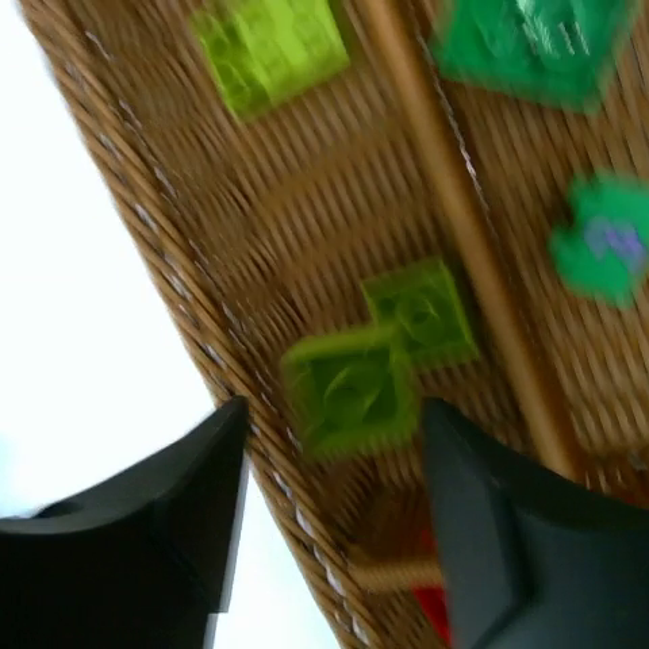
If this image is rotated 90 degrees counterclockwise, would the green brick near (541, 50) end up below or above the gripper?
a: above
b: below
a
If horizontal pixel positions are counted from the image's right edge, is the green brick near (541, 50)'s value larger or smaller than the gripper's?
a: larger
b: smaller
b
